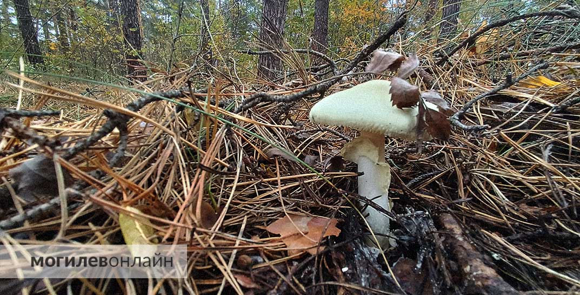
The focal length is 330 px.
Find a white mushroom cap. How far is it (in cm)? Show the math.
Location: (366, 111)
Endpoints: (317, 103), (416, 118)
Size in pixels = sqrt((416 - 317)^2 + (118 - 103)^2) = 100 px
Physical size: about 5.2 cm
Distance = focal length * physical size / size in pixels = 330 * 5.2 / 100 = 17.2 cm
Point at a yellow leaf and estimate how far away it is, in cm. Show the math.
Location: (137, 233)
Endpoints: (125, 207), (148, 255)
Size in pixels = sqrt((148 - 125)^2 + (255 - 207)^2) = 53 px
Physical size: about 2.3 cm
Distance = focal length * physical size / size in pixels = 330 * 2.3 / 53 = 14.3 cm
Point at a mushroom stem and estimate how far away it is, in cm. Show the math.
Location: (372, 178)
Endpoints: (364, 132), (384, 247)
Size in pixels = sqrt((384 - 364)^2 + (247 - 132)^2) = 117 px
Physical size: about 7.1 cm
Distance = focal length * physical size / size in pixels = 330 * 7.1 / 117 = 20.0 cm
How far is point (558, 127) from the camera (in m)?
0.27
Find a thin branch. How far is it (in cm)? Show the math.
Location: (330, 82)
Endpoints: (233, 112), (406, 21)
Size in pixels = sqrt((406 - 233)^2 + (112 - 21)^2) = 195 px
Physical size: about 12.8 cm
Distance = focal length * physical size / size in pixels = 330 * 12.8 / 195 = 21.7 cm
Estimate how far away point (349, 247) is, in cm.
17.9
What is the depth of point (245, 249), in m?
0.16
